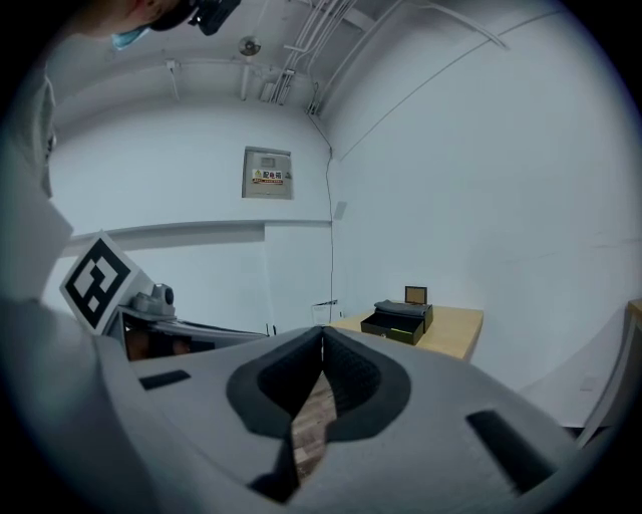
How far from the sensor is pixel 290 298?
4.142 ft

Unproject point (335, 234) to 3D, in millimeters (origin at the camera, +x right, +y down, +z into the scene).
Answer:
(140, -192, 1521)

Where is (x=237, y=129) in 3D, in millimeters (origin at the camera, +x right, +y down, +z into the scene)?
(-843, -1241, 1140)

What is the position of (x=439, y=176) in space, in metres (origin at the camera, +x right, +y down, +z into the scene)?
(0.655, -0.428, 0.661)

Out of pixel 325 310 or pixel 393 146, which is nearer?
pixel 393 146

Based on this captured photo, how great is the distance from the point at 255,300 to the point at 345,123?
193.5cm

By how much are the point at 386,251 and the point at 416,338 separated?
70.4cm

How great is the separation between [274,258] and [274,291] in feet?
0.912

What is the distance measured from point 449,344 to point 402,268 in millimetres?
618

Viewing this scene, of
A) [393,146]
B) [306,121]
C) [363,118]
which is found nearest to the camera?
[393,146]

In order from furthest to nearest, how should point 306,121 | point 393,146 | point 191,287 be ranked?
point 306,121 → point 191,287 → point 393,146

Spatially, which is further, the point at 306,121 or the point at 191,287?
the point at 306,121

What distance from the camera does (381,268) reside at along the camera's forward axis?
1.106 m

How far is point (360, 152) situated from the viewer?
1.184 m

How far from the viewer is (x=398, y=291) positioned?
38.49 inches

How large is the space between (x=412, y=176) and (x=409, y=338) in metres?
0.904

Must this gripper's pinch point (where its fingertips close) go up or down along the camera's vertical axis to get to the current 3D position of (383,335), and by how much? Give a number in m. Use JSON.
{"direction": "down", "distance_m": 0.267}

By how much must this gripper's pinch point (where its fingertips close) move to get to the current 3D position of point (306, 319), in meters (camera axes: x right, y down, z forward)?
(-0.132, 0.550, 1.197)

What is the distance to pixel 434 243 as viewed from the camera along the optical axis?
0.740 metres

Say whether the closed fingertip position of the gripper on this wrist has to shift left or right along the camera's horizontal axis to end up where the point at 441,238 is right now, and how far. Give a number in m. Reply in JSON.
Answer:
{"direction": "right", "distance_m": 0.665}

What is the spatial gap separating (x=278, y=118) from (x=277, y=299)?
1914 mm

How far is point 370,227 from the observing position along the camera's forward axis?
1182mm

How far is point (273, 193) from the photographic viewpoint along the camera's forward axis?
4.237ft

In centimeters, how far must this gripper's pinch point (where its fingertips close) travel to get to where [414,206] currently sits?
99.2

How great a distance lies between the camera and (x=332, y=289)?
1452 mm

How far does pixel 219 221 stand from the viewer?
104.8 cm

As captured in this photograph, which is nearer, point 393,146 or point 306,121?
point 393,146
